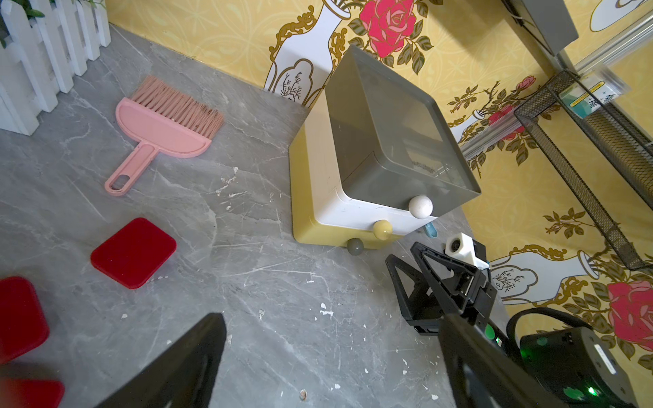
Query: Along the approach direction, how far must the gripper still advance to reach the pink brush near 173,125 in inches? Just the number.
Result: 11.6
Query: Along the approach direction, how far must the gripper still advance to reach the yellowish knob near 382,228 in inches? Just the number.
Result: 8.7
Query: Up-down offset from the TCP line to the pink brush near 173,125, per the wrist camera in inches? Just the number. Count up as positive.
Result: 0.9
Query: Sideways distance, fingertips to the pink brush near 173,125 in inches? Just the number. Count right as positive.
Result: -9.3
Query: how much left or right till im lined up with the yellowish knob near 382,228
(in inches) Just the number. Positive means right.
Result: 3.2
